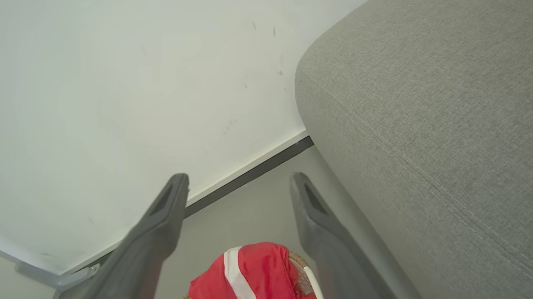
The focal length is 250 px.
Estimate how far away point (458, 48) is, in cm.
23.4
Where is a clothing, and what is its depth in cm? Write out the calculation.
Position in the image: (246, 291)
Endpoints: (189, 292), (302, 292)
Size in the image = 302 − 189 = 113 px
Actual size ≈ 21.5 cm
Depth = focal length × actual size / size in the image = 250 × 21.5 / 113 = 47.6 cm
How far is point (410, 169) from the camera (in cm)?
22.8
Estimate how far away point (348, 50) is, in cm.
35.5
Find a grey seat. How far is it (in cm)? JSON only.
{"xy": [439, 79], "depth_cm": 23.1}
